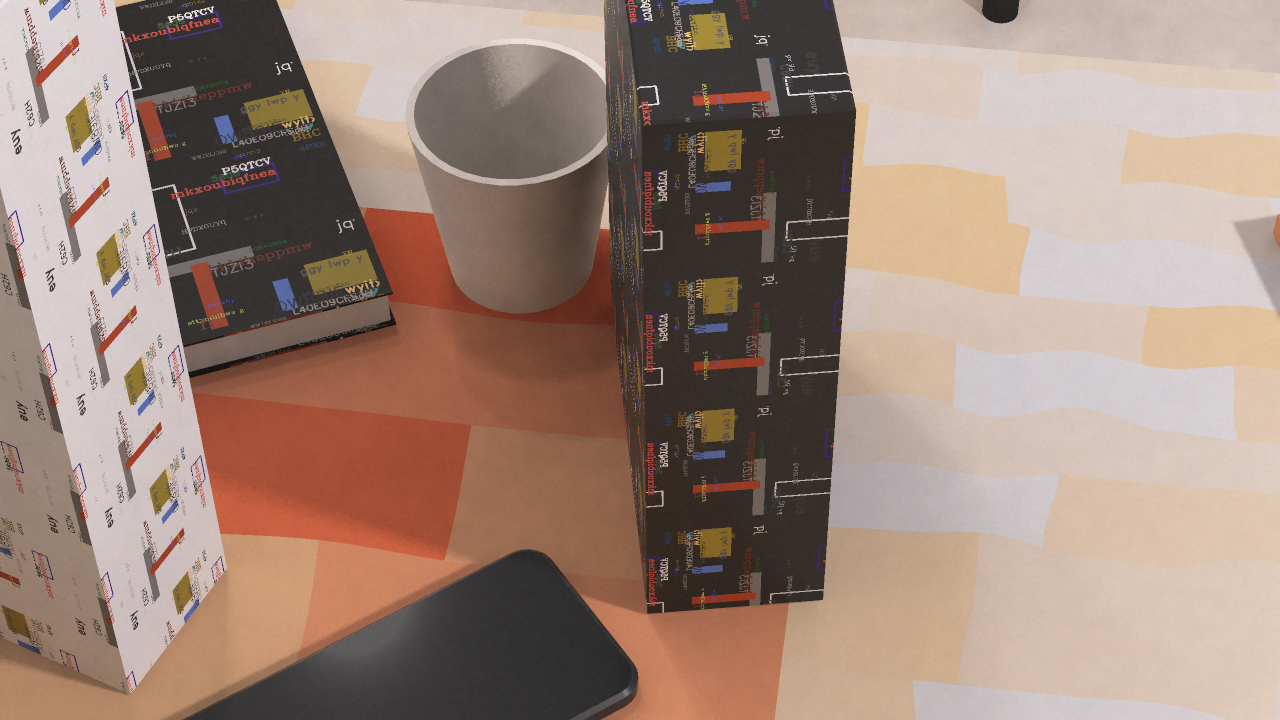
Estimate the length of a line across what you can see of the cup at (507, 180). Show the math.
Physical size ≈ 9.8 cm
Opposite edges: (504, 39), (510, 312)
Size in pixels = sqrt((510 - 504)^2 + (312 - 39)^2) = 273 px
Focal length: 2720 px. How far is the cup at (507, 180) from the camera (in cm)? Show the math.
Depth = focal length * physical size / size in pixels = 2720 * 9.8 / 273 = 97.6 cm
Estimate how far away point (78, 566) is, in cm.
83.3
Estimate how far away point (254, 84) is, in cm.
104.7
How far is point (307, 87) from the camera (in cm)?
104.5
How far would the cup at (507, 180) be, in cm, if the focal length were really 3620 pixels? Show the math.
Depth = focal length * physical size / size in pixels = 3620 * 9.8 / 273 = 129.9 cm
